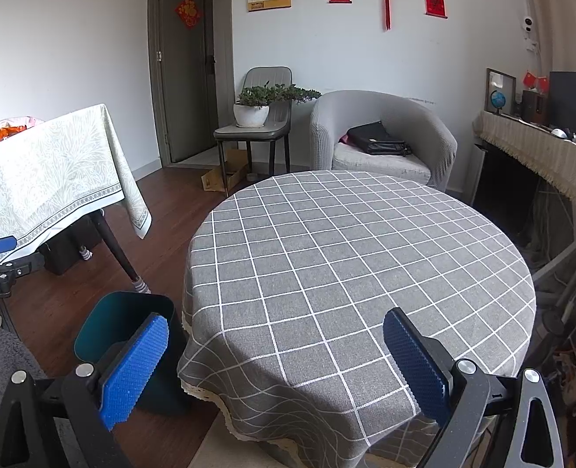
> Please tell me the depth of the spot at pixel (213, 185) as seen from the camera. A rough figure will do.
181 centimetres.
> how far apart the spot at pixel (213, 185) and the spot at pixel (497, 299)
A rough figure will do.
180 centimetres.
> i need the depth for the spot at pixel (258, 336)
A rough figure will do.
21 centimetres.
